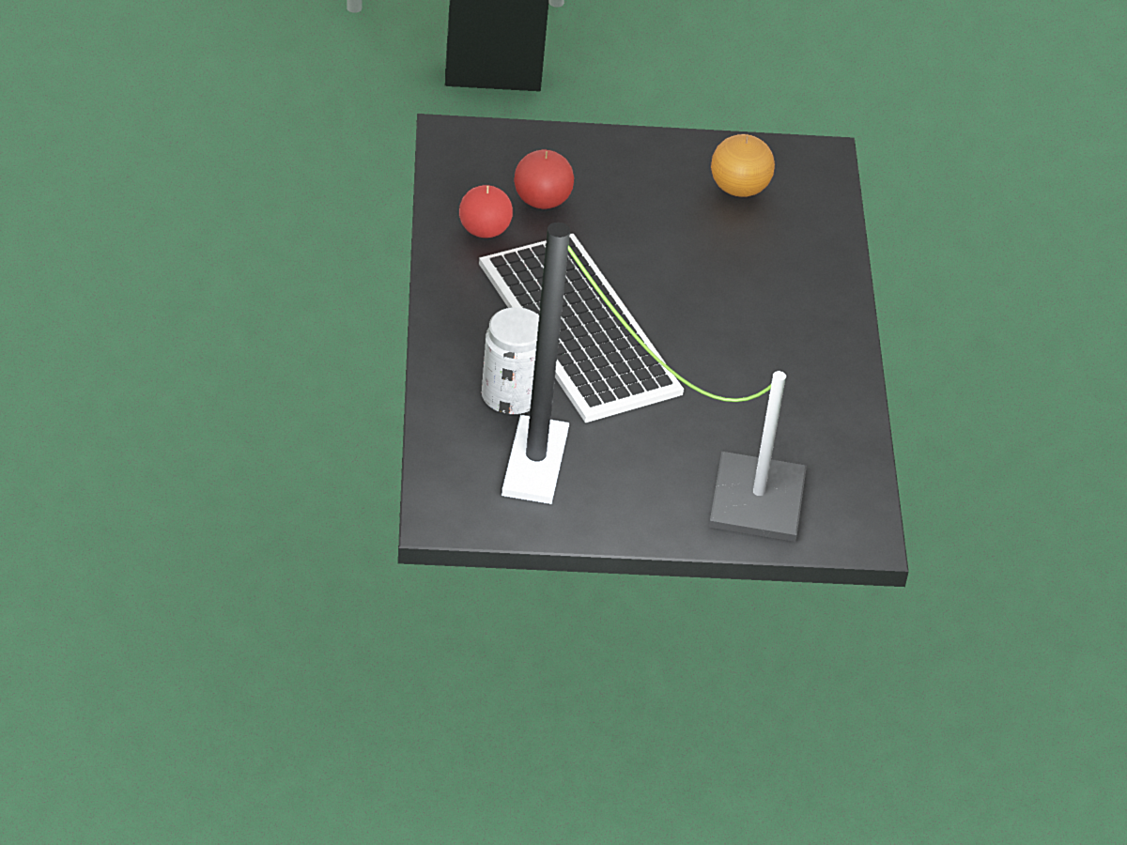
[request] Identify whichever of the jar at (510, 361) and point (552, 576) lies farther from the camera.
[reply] Point (552, 576)
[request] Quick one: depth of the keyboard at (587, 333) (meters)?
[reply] 3.57 m
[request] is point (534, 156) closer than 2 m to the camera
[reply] No
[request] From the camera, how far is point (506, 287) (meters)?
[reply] 3.62 m
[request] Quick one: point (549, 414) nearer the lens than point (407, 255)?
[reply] Yes
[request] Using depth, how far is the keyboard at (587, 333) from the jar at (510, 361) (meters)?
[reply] 0.18 m
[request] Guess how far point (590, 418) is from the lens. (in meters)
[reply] 3.48 m
